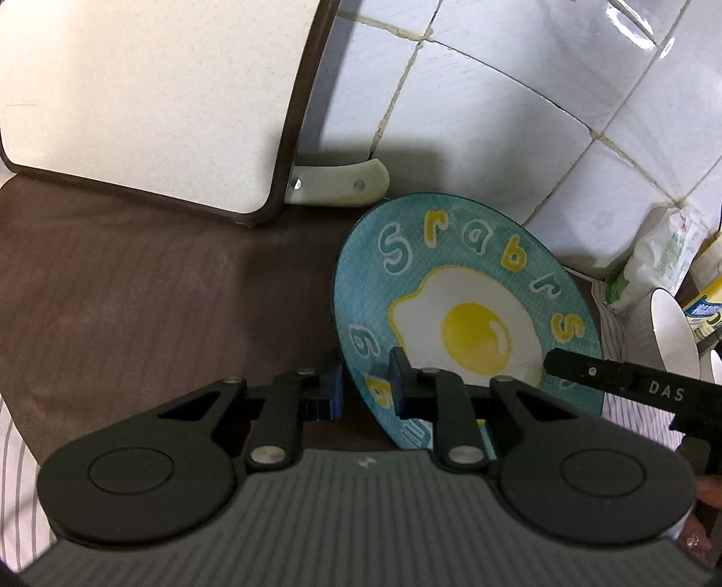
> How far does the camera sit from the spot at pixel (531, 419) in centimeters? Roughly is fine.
7cm
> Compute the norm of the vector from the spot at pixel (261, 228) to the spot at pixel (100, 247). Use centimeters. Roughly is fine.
10cm
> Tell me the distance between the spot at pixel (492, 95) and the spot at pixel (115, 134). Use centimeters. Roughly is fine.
24cm
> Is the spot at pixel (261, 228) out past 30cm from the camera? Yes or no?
No
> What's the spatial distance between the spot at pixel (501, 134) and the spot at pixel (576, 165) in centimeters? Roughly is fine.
7cm
